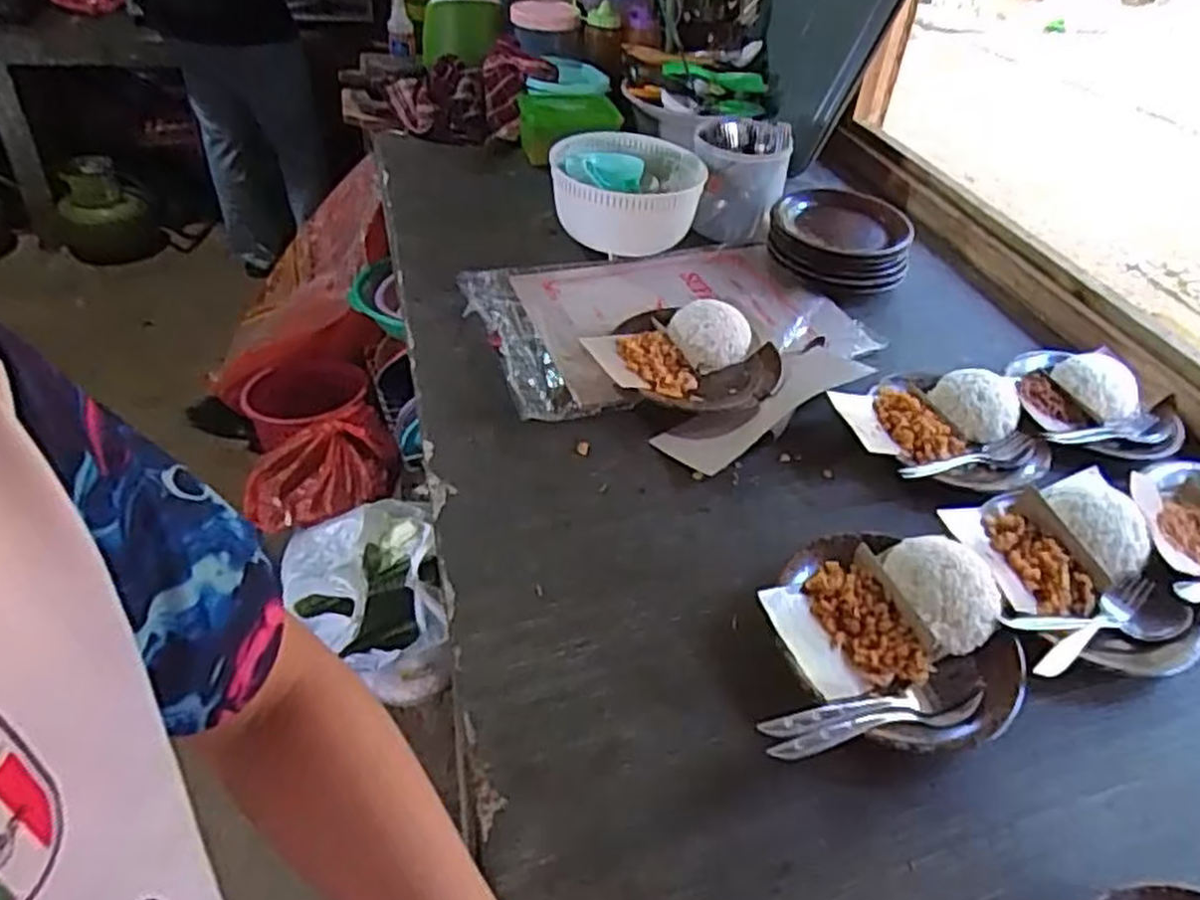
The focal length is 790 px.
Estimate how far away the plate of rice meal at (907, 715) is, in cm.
60.4
